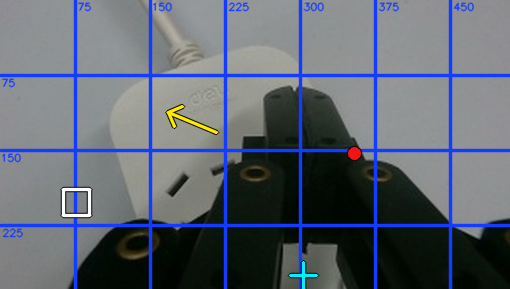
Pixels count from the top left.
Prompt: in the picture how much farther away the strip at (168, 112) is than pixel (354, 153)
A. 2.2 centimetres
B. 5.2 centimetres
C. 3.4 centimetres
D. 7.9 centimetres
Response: C

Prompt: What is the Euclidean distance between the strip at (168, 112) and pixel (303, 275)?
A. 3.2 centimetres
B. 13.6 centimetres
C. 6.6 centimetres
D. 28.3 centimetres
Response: C

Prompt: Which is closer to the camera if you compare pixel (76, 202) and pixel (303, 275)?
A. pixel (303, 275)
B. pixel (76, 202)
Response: A

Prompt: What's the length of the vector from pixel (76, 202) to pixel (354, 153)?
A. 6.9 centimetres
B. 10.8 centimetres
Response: B

